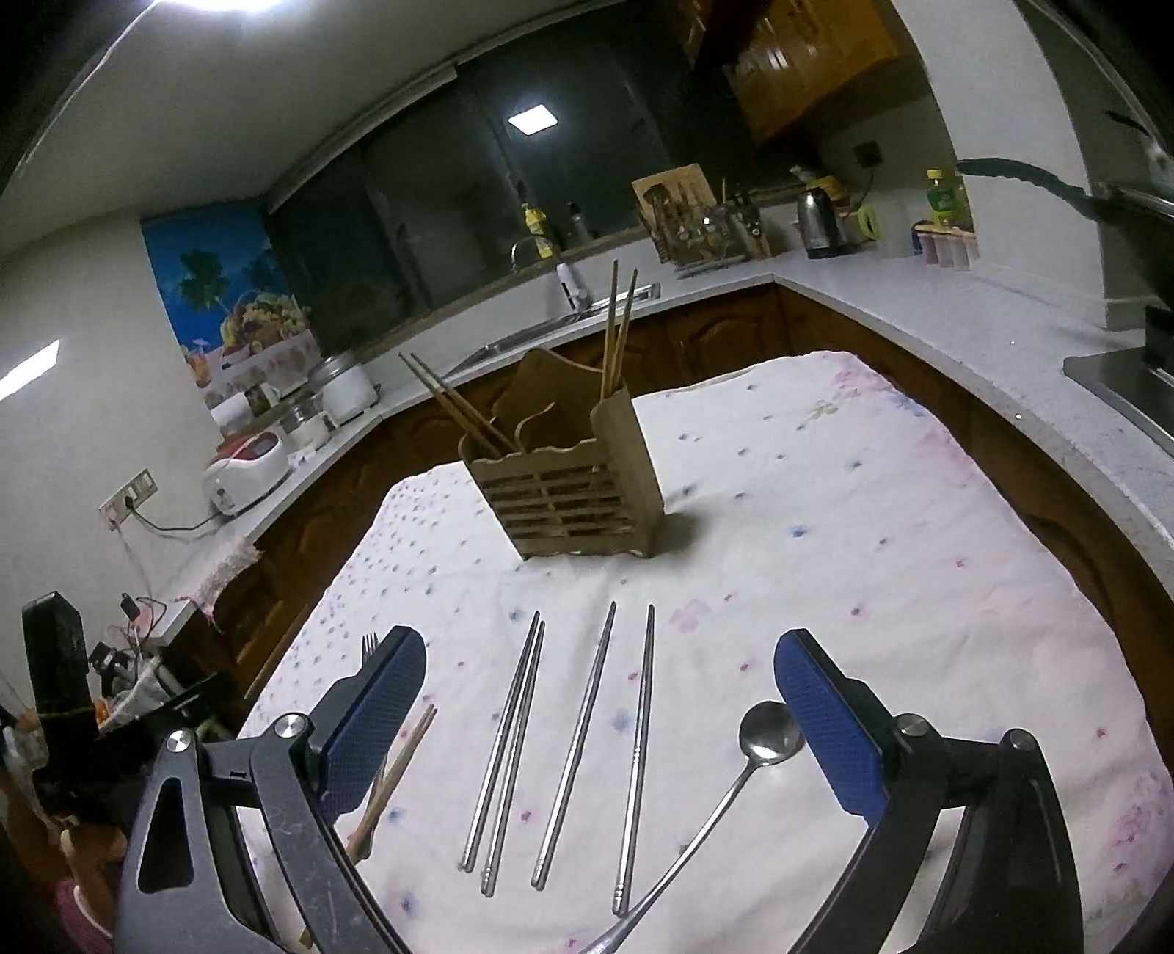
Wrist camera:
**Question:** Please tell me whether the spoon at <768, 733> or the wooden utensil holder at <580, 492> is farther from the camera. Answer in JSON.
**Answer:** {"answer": "wooden utensil holder"}

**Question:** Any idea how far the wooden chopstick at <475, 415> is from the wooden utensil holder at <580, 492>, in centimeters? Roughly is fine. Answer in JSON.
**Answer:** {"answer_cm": 13}

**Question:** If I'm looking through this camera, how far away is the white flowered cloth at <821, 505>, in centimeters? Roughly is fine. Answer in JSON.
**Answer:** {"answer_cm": 35}

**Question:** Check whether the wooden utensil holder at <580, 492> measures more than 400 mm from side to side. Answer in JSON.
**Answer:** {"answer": false}

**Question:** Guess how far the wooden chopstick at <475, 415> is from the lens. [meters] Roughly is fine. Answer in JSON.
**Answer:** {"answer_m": 0.42}

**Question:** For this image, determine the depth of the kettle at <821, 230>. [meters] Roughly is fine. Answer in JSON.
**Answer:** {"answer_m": 1.05}

